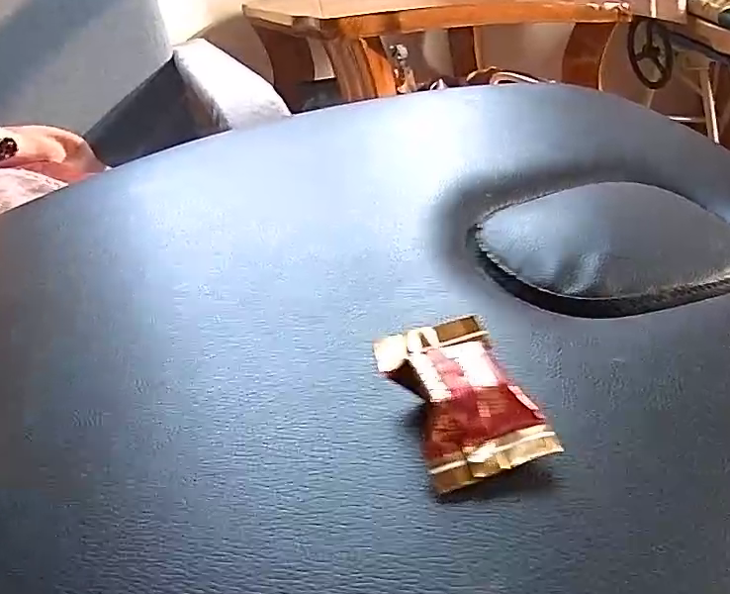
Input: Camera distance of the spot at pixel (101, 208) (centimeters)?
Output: About 38.8cm.
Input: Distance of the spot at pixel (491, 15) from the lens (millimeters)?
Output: About 808mm.
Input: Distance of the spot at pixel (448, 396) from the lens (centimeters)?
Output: About 18.0cm.
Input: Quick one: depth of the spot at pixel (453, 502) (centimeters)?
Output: About 16.7cm.
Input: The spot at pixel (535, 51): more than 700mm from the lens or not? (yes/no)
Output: Yes.
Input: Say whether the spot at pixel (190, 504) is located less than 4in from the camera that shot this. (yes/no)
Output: No.
